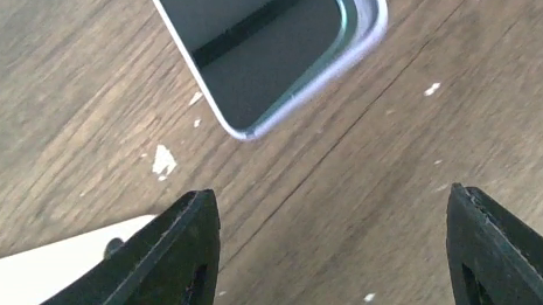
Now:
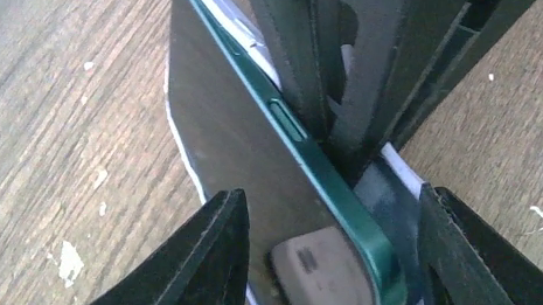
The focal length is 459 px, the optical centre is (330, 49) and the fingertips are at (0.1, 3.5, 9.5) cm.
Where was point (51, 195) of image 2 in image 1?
[147, 107]
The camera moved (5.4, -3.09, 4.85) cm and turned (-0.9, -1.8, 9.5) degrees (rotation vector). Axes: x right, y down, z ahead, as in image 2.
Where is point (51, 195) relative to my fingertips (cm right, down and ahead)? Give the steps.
In image 1: (147, 107)
Lens distortion: small
Corrected for the turn = (147, 107) rotated by (0.9, 1.8, -9.5) degrees = (175, 127)
Disparity in x = 175 - 51 = 124 px
Pixels from centre = 175 - 330 = -155 px
Depth = (focal length · move right - pixels from centre · move ahead) / disparity = (459 · 5.4 - (-155) · 4.85) / 124 = (2478.6 - (-751.75)) / 124 = 3230.35 / 124 = 26.1 cm
Right of the camera ≈ -16.1 cm
Down from the camera ≈ 8.4 cm
Offset = (right, down, depth) - fingertips = (-16.1, 8.4, 26.1) - (0.1, 3.5, 9.5) = (-16.2, 4.9, 16.6) cm
Is that point where the fingertips would close? no
